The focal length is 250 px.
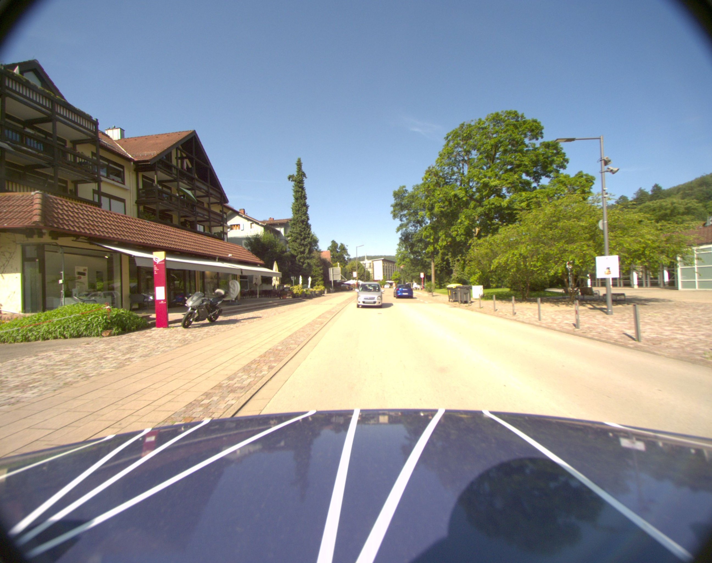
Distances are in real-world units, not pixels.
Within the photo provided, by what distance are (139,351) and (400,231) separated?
143ft

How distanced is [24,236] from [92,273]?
3630 millimetres

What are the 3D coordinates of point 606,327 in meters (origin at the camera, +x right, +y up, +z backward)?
(8.50, -1.47, -8.53)

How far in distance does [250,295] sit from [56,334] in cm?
2020

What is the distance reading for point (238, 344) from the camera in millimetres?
6966

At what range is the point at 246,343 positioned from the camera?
278 inches

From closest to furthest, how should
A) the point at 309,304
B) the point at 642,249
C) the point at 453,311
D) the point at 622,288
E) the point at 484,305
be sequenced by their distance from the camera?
the point at 642,249 < the point at 453,311 < the point at 484,305 < the point at 309,304 < the point at 622,288

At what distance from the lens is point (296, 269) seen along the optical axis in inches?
1542

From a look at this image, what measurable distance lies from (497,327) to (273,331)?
8.27 metres

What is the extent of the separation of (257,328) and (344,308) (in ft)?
24.5

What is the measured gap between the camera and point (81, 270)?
36.4ft

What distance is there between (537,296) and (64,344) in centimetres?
2611

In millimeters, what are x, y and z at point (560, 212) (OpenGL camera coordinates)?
(9708, 3403, -11958)

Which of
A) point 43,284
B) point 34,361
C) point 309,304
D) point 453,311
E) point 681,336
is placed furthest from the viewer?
point 309,304

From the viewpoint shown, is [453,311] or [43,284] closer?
[43,284]

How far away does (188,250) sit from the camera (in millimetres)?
13544

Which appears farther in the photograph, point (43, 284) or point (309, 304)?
point (309, 304)

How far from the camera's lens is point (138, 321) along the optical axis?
8.28 meters

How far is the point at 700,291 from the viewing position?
17232mm

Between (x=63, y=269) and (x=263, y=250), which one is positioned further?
(x=263, y=250)

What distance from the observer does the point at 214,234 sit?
2763cm

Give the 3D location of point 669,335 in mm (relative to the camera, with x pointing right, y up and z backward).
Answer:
(8820, -1440, -7061)

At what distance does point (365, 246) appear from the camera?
129ft
